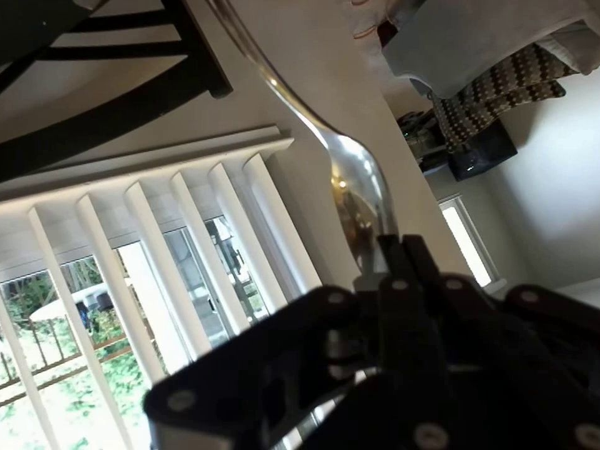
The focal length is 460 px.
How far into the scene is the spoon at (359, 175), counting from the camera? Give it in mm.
184mm
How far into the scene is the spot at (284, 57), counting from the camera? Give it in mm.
1027mm
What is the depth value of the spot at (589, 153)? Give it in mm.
3305mm
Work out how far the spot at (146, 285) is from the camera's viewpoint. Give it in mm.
856mm
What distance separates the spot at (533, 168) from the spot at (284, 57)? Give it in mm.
3287mm
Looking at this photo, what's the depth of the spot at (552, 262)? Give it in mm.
3859mm
